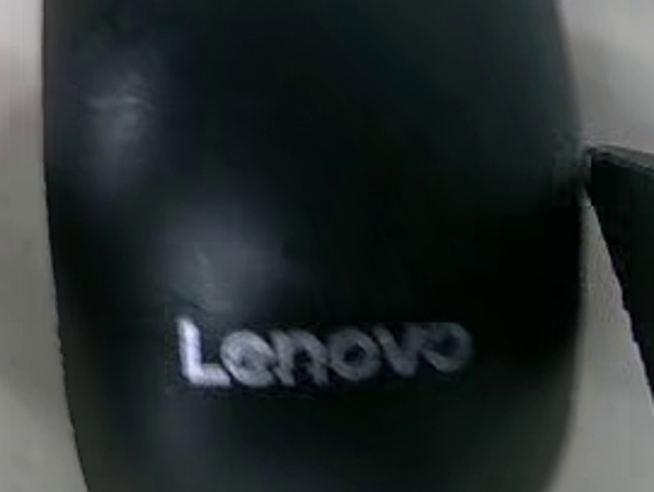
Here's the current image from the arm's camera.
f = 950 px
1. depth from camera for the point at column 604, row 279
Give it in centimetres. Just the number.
11.9
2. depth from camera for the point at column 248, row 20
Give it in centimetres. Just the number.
9.7
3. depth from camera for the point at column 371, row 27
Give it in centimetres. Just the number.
9.8
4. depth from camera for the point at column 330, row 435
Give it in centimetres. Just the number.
9.0
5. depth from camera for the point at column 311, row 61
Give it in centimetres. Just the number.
9.5
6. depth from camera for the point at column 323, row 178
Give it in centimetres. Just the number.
9.2
